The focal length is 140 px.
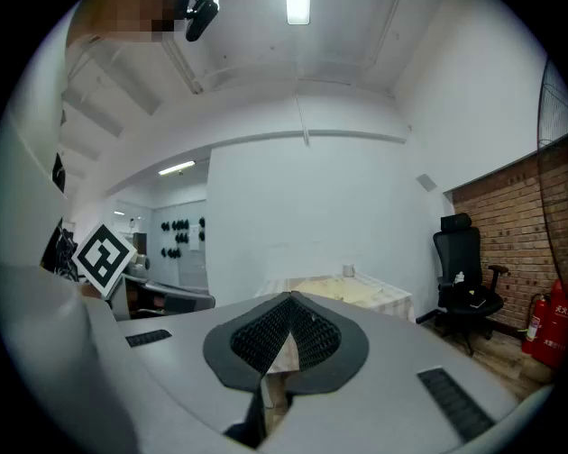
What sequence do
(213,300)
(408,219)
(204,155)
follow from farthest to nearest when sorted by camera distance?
(204,155)
(408,219)
(213,300)

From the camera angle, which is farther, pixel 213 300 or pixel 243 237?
pixel 243 237

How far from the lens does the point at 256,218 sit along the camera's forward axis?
117.4 cm

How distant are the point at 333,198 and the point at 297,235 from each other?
45.4 centimetres

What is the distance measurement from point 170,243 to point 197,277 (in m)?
1.303

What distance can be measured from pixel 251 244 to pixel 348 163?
3.861 ft

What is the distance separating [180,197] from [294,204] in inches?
137.20

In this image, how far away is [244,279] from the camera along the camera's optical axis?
1116mm

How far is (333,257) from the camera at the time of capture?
1.079 meters

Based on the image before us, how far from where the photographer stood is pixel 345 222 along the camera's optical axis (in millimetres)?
1105

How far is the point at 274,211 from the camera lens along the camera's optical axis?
3.831 ft

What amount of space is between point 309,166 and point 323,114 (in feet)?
2.242

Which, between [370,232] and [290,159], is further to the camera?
[290,159]

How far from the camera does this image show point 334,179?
1159 millimetres

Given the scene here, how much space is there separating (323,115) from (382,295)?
1.689 metres

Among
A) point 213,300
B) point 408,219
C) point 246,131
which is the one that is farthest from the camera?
point 246,131

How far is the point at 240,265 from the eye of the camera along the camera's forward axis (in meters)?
1.136

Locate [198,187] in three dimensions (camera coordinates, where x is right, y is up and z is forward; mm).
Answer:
(-2136, 975, 3053)

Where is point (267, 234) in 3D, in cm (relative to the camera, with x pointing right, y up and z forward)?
(-14.1, -6.5, 114.8)

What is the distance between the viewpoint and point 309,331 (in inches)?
3.07

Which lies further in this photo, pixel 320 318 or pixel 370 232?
pixel 370 232

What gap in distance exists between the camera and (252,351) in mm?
64

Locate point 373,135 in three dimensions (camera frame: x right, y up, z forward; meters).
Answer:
(0.969, 1.004, 1.149)
